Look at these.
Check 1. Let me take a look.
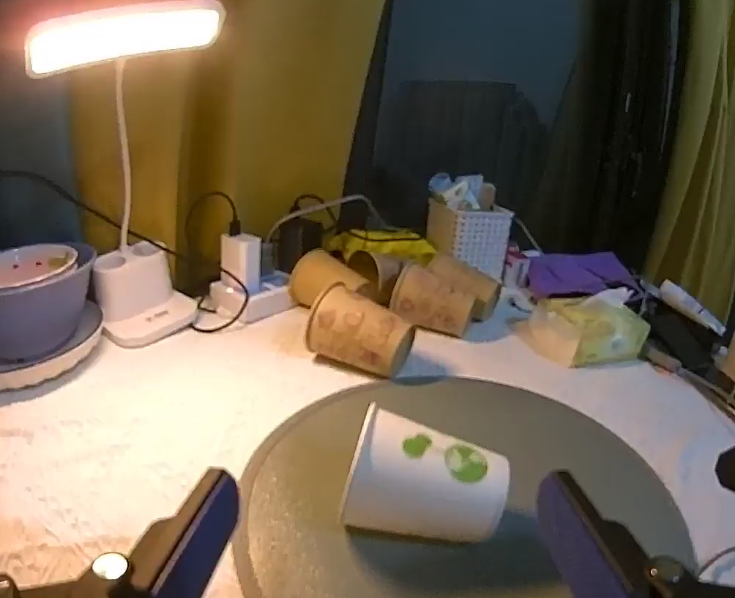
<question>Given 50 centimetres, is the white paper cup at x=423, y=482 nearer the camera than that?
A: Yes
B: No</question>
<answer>A</answer>
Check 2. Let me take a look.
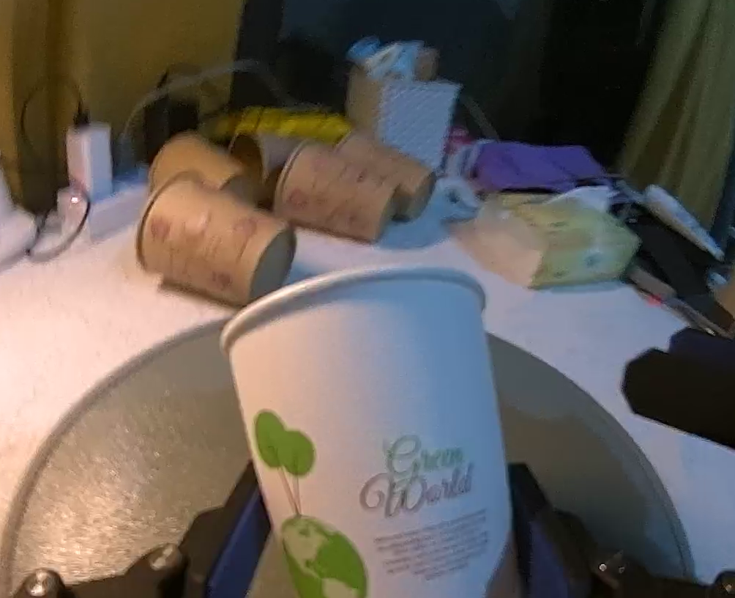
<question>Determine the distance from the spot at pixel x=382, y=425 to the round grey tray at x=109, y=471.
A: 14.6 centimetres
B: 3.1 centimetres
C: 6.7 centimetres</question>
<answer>A</answer>
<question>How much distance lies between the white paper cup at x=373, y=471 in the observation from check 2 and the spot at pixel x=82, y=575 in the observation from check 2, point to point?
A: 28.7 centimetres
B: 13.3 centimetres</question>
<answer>B</answer>
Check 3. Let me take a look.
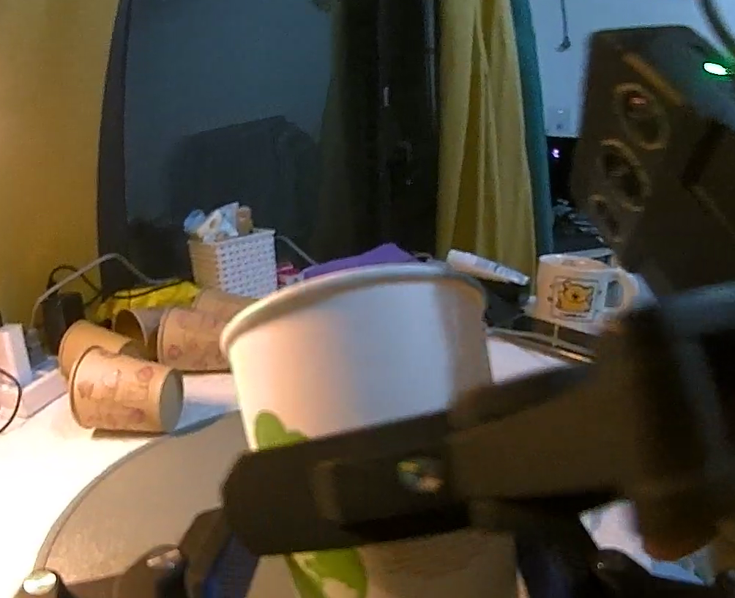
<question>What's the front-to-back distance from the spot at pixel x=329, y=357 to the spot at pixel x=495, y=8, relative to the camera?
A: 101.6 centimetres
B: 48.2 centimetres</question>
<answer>A</answer>
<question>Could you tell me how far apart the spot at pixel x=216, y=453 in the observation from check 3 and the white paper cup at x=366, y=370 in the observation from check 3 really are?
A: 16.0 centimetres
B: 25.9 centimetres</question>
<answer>B</answer>
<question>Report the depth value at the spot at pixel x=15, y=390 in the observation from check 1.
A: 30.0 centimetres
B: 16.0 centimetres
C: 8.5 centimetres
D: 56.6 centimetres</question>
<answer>A</answer>
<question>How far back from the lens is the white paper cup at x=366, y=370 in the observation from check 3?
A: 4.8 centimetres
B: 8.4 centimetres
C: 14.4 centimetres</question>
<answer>B</answer>
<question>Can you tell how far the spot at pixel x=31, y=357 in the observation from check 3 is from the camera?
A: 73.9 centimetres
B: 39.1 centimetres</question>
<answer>B</answer>
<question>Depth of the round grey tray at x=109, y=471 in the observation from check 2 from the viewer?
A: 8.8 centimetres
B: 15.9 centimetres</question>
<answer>B</answer>
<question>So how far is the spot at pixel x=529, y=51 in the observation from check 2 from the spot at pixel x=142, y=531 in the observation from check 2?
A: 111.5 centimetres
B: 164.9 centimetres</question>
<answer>A</answer>
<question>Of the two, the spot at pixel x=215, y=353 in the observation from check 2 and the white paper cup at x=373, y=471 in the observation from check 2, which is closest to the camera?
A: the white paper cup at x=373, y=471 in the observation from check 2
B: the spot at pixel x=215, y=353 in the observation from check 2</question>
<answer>A</answer>
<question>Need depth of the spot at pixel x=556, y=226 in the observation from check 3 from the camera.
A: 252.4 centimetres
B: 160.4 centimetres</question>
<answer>B</answer>
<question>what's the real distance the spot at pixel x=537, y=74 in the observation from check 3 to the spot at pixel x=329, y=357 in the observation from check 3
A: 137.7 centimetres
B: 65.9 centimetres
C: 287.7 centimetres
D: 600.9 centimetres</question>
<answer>A</answer>
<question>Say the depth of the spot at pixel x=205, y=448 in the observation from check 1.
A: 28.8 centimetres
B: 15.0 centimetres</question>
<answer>A</answer>
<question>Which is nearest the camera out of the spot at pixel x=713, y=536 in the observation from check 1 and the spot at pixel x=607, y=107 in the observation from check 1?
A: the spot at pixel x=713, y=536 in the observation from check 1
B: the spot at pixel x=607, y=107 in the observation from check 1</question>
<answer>A</answer>
